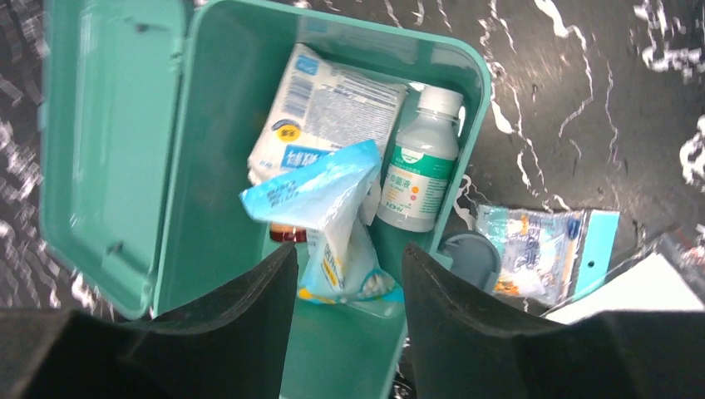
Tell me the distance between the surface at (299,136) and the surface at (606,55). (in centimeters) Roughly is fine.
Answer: Approx. 22 cm
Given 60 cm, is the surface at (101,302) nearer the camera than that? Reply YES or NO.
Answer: YES
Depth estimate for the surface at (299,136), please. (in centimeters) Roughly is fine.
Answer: Approx. 26 cm
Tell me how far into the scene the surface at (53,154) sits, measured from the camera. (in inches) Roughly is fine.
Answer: Approx. 12 in
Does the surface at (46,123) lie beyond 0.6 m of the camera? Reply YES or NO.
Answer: NO
